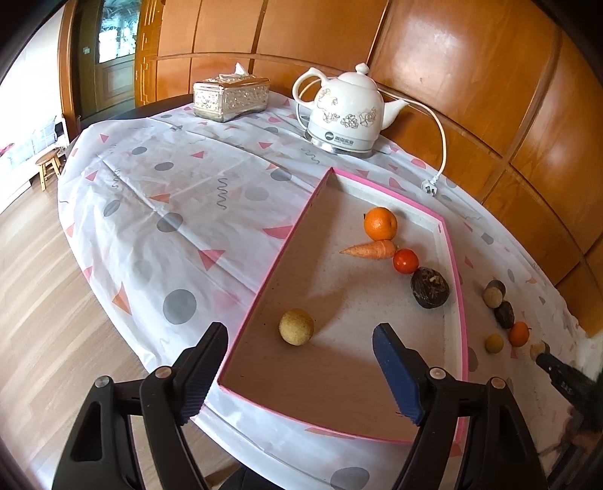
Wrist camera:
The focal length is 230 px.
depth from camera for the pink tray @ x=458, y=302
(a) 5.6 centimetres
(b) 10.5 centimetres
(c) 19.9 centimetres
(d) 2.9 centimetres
(c) 19.9 centimetres
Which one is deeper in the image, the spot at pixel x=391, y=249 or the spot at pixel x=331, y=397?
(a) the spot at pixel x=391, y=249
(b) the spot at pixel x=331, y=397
(a) the spot at pixel x=391, y=249
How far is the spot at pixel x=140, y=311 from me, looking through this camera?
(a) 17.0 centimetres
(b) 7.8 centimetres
(a) 17.0 centimetres
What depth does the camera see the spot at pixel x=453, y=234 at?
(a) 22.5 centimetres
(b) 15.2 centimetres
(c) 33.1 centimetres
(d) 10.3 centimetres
(c) 33.1 centimetres
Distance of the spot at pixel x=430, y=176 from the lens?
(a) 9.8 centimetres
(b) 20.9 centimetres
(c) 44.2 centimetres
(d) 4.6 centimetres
(c) 44.2 centimetres
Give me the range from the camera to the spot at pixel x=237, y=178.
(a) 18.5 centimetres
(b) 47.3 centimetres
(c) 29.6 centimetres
(c) 29.6 centimetres
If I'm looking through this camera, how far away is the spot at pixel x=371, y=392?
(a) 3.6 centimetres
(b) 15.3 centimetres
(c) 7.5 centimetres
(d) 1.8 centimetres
(b) 15.3 centimetres
